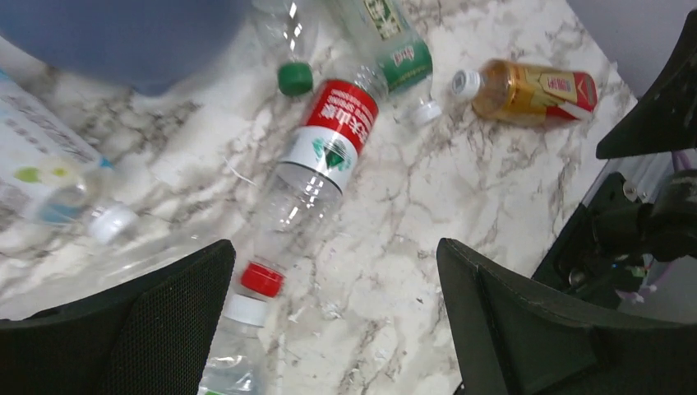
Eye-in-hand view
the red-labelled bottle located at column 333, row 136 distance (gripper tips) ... 0.164 m
